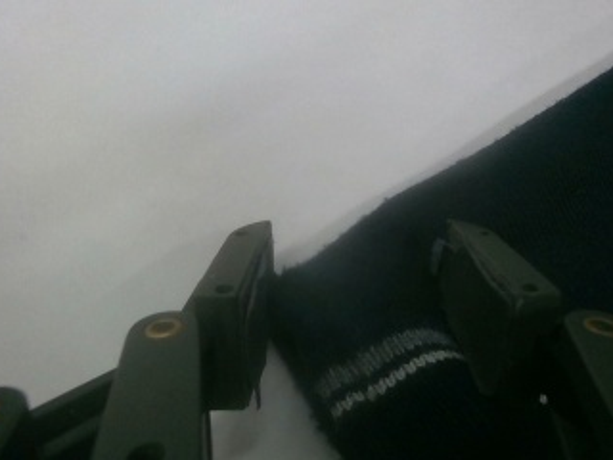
The z-distance from the camera to pixel (522, 367) is seventy-five millimetres.
Pixel (158, 265) lies at roughly one hundred thirty-six millimetres from the camera.
The direct distance between pixel (158, 265) and pixel (186, 62) works out to seventy-nine millimetres.
Pixel (560, 175) has a depth from the camera of one hundred twenty-nine millimetres.
In this image, the depth of pixel (186, 62) is roughly one hundred sixty millimetres.
